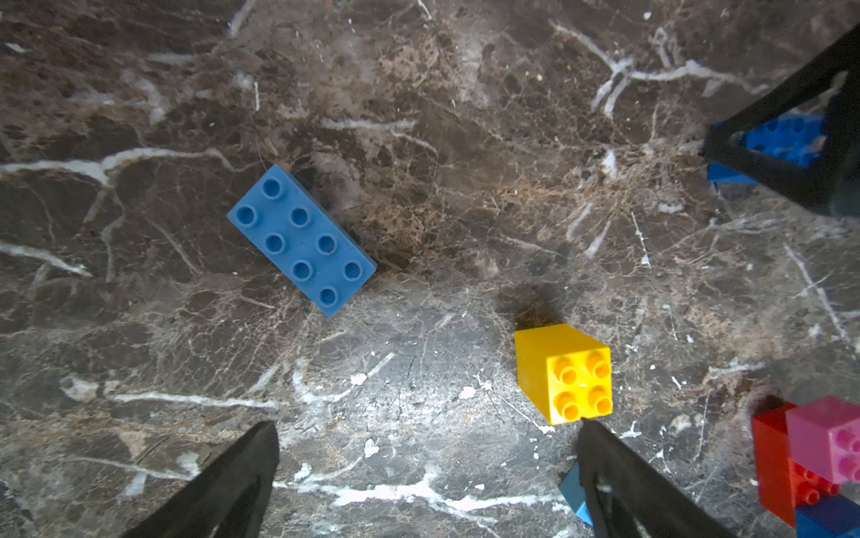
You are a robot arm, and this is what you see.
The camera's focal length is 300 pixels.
<question>If you want to line up with the yellow brick seen at (562, 361), is it a left or a right move?</question>
<answer>right</answer>
<question>The gripper should point straight at the small blue brick seen at (279, 215). How far must it move in each in-plane direction? Measure in centimeters.</question>
<answer>left by 6.7 cm; up by 4.7 cm</answer>
<question>How much more forward travel do the fingers need to be level with the yellow brick seen at (562, 361)? Measure in centimeters.</question>
<answer>4.4 cm</answer>
